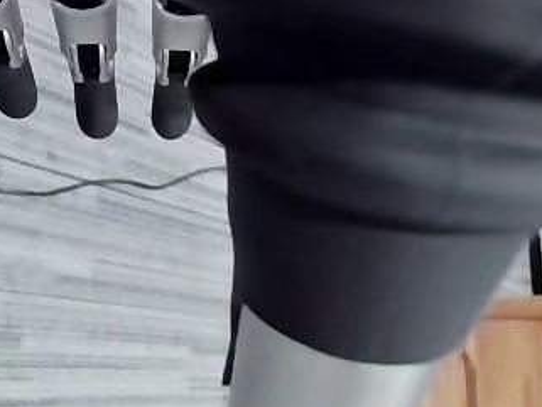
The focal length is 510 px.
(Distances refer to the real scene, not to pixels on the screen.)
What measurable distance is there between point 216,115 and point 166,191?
79.5cm

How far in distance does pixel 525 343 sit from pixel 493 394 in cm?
12.1

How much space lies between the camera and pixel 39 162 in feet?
2.228

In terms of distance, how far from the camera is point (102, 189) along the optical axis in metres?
0.750

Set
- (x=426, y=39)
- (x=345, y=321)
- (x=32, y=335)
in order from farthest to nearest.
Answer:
1. (x=32, y=335)
2. (x=345, y=321)
3. (x=426, y=39)

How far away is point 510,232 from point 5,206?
0.682 meters

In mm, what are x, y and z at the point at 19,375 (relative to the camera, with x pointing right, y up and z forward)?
(-330, -226, 627)

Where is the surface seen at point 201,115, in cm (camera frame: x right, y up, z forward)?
(-1.0, 1.3, 7.2)

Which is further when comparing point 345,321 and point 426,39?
point 345,321

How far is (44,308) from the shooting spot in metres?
0.663

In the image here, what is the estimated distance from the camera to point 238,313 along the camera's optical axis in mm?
90

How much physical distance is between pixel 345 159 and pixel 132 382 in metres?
0.776

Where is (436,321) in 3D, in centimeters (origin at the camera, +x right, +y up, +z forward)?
(2.4, -1.8, 8.1)

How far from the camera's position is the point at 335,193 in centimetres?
6.6

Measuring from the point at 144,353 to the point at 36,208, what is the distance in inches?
11.10

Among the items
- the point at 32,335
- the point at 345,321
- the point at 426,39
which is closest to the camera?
the point at 426,39

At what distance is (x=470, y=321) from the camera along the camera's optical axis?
88 millimetres

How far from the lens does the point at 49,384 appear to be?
65.6 centimetres

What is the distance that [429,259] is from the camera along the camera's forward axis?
73 millimetres

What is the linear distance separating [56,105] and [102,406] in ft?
1.459

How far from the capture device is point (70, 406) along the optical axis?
0.674 metres

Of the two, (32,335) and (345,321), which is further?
(32,335)
